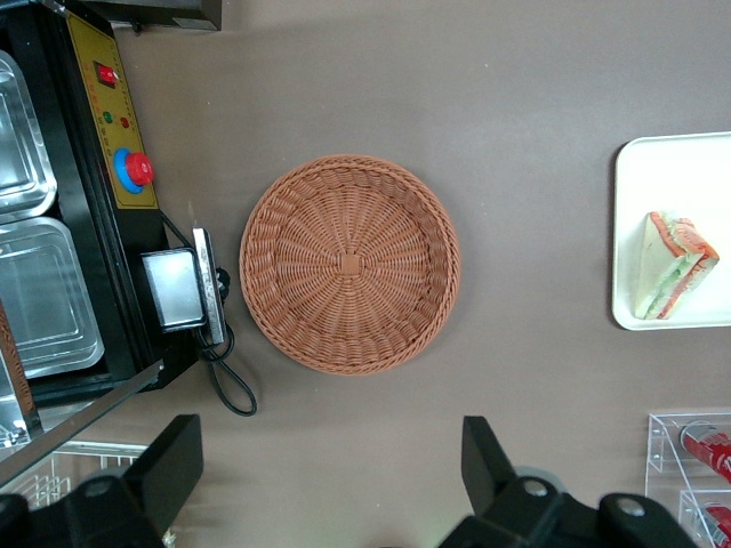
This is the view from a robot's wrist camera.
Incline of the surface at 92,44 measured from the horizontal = 89°
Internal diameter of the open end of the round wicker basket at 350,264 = 0.272m
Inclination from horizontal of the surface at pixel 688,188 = 1°
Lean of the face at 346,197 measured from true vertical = 85°
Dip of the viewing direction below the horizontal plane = 81°
